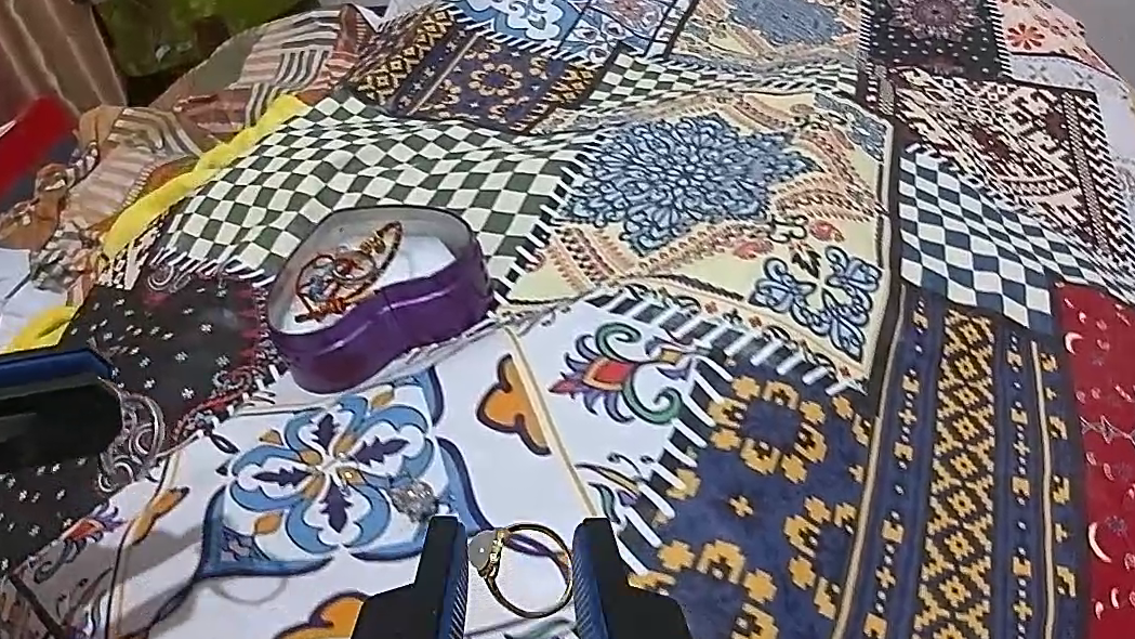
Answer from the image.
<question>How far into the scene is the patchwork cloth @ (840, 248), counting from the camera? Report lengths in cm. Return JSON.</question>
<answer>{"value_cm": 25.8}</answer>
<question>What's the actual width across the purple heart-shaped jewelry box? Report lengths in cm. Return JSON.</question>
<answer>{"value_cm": 9.8}</answer>
